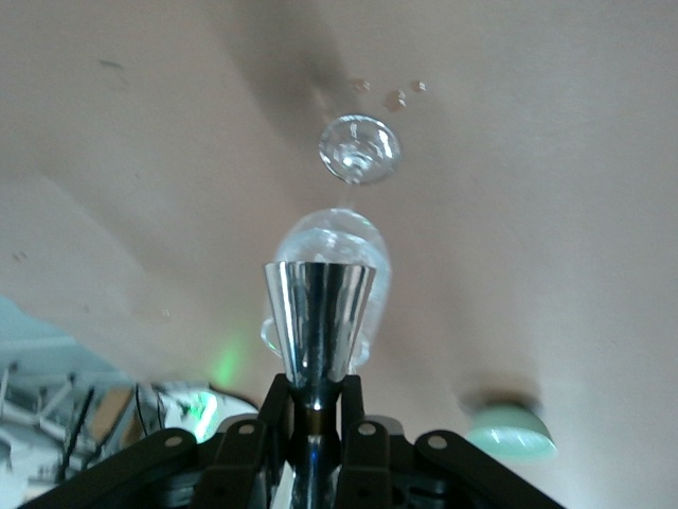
- depth of the surface at (411, 376)
a. 0.66 m
b. 0.33 m
- a.
- Measure the straight-line distance from the surface at (417, 470) to the surface at (507, 398).
a. 1.10 m
b. 1.93 m
c. 3.37 m
d. 0.63 m
- d.
- how much deeper in the frame is the surface at (306, 295) than the surface at (394, 456)
Use meters. Round it.
- 0.04 m.
